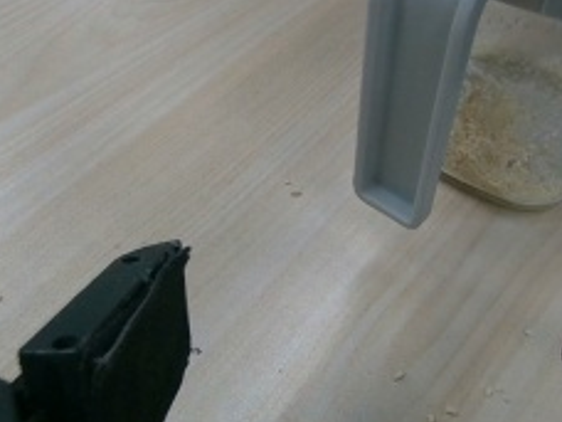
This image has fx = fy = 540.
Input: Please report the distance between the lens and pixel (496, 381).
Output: 0.134 m
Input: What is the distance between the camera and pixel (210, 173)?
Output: 0.189 m
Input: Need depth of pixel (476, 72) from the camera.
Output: 0.138 m
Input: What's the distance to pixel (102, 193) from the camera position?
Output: 0.188 m
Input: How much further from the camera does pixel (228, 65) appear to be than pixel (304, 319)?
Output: 0.074 m
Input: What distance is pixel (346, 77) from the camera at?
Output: 0.214 m
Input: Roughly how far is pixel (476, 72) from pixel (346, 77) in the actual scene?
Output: 0.082 m
